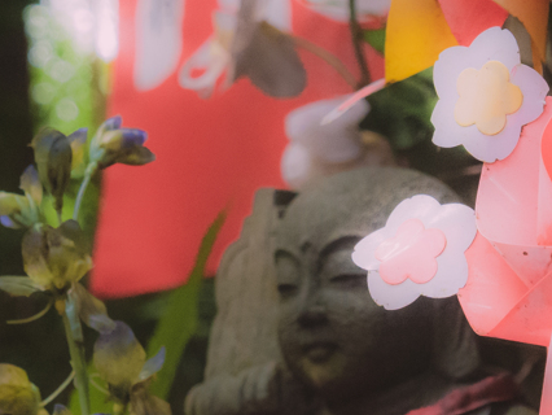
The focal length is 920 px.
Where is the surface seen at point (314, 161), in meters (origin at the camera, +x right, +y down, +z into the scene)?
(0.02, -0.03, 0.51)

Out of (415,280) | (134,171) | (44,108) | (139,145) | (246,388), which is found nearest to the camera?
(415,280)

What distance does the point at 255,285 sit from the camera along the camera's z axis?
1.53ft

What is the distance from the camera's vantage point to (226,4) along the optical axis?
29.3 inches

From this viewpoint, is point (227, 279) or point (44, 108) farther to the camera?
point (44, 108)

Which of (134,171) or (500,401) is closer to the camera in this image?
(500,401)

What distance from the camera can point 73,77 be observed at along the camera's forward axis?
4.47 m

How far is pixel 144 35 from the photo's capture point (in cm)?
107

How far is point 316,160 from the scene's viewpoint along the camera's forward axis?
511 mm

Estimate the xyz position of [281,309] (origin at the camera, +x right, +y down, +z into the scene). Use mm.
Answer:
(2, 47, 438)

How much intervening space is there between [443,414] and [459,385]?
2cm

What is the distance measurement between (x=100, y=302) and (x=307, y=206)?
0.12 meters

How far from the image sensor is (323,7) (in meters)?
0.66

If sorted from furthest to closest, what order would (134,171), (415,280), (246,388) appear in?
(134,171)
(246,388)
(415,280)

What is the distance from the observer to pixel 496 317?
12.4 inches

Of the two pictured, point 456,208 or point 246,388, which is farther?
point 246,388

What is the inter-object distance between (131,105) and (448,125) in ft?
2.46

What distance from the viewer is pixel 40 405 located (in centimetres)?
35

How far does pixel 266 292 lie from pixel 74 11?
302 centimetres

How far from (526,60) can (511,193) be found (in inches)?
2.8

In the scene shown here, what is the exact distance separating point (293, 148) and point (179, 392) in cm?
17

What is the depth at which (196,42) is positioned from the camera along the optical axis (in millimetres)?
986

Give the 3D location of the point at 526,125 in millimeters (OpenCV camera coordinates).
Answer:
(85, -28, 314)
